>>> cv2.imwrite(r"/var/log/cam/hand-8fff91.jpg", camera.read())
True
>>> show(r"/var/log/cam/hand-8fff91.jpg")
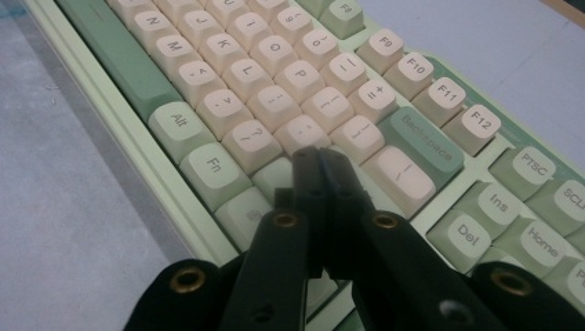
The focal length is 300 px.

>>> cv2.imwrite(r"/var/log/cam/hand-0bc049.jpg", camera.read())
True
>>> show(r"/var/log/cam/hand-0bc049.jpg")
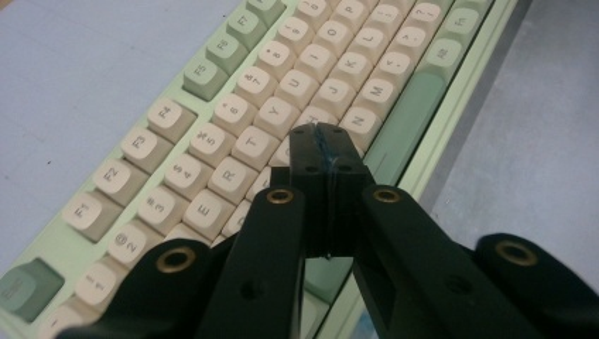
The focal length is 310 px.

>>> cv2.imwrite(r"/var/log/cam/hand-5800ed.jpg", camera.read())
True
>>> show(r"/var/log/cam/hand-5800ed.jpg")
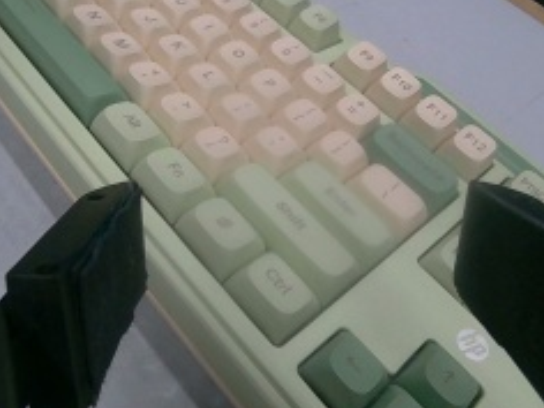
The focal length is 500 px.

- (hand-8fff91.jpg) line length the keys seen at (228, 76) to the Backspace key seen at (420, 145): 0.086 meters
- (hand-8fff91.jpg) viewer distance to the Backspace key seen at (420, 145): 0.122 meters
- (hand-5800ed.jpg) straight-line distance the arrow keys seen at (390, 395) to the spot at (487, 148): 0.106 meters
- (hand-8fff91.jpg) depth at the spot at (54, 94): 0.141 meters
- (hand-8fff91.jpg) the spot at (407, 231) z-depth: 0.068 meters
